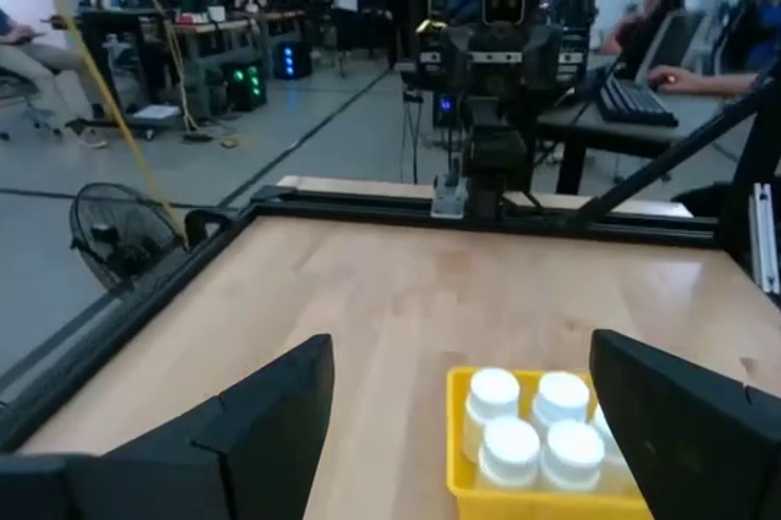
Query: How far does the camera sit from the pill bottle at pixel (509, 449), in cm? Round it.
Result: Roughly 30 cm.
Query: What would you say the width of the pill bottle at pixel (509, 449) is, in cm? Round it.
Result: It's about 4 cm across.
